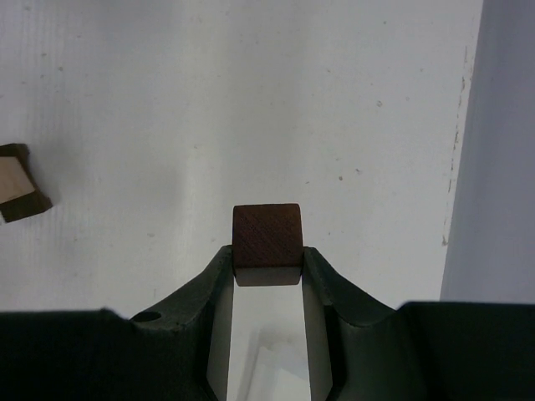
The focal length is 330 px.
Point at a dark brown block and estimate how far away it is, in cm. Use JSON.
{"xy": [266, 230], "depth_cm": 14.1}
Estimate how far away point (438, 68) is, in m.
0.44
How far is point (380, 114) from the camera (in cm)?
41.8
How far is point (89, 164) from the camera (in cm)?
30.5
